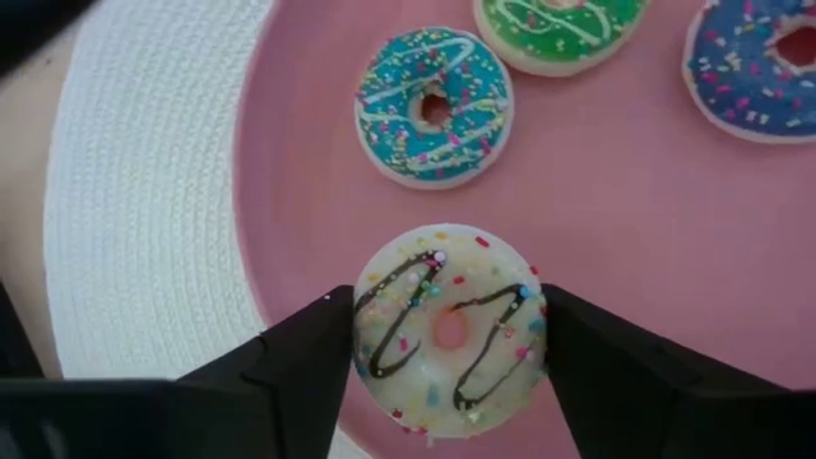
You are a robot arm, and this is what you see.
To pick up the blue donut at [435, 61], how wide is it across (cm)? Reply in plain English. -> Close to 4.7 cm.
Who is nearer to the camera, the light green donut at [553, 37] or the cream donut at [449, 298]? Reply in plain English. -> It's the cream donut.
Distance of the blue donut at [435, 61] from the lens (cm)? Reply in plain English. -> About 12.1 cm from the camera.
